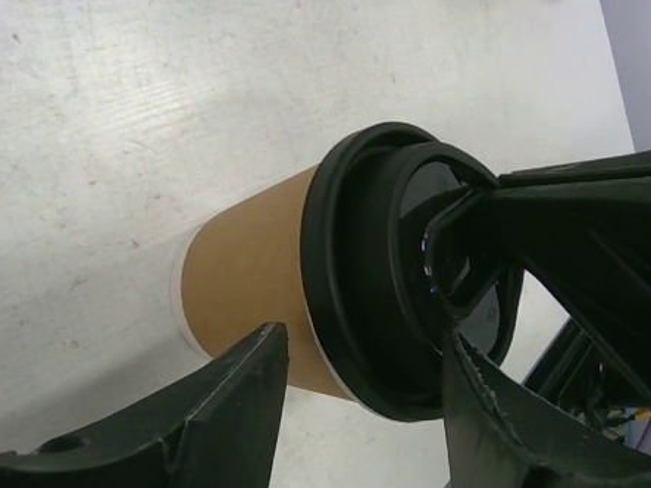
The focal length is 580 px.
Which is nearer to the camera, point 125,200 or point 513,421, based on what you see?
point 513,421

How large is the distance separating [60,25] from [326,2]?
138 mm

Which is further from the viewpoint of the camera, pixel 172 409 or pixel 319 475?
pixel 319 475

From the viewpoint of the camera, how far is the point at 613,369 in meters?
0.452

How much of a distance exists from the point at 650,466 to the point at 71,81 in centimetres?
20.4

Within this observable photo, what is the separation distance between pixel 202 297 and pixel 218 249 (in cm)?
1.9

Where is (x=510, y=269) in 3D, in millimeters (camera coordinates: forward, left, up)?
(178, -59, -8)

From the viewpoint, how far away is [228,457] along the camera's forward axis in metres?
0.097

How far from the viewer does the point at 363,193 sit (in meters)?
0.152

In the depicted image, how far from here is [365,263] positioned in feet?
0.469

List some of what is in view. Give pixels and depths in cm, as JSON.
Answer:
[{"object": "kraft-brown paper cup", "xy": [249, 282], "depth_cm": 17.5}, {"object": "black lid", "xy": [362, 282], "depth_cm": 14.3}]

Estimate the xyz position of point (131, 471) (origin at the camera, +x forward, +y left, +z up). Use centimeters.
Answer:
(6.2, 2.1, -2.4)

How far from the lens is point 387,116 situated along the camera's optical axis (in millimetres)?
320

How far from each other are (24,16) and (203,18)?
0.070 meters

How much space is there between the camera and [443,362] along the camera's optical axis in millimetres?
137

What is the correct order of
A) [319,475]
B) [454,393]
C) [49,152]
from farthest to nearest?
1. [319,475]
2. [49,152]
3. [454,393]

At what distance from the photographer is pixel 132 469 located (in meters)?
0.063

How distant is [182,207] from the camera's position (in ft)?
0.745
